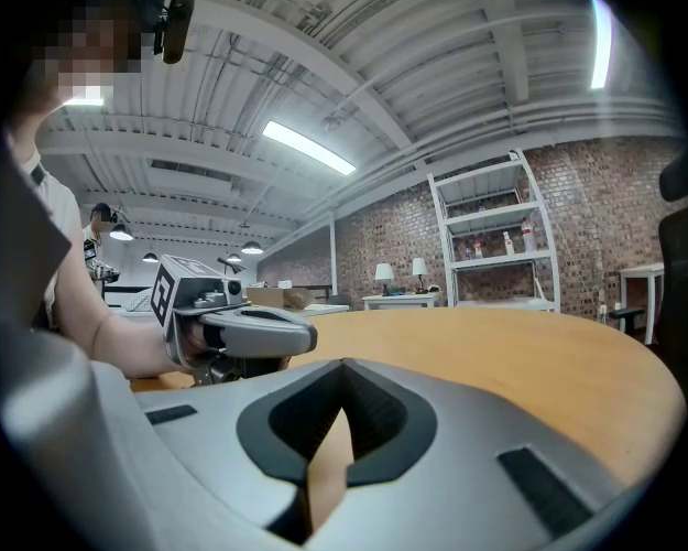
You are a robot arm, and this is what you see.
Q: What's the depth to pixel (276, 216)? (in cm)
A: 405.1cm
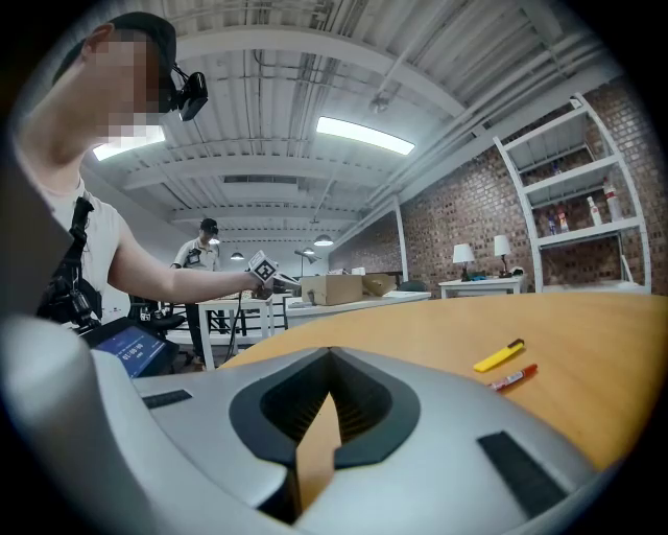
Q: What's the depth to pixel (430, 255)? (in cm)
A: 240.8cm
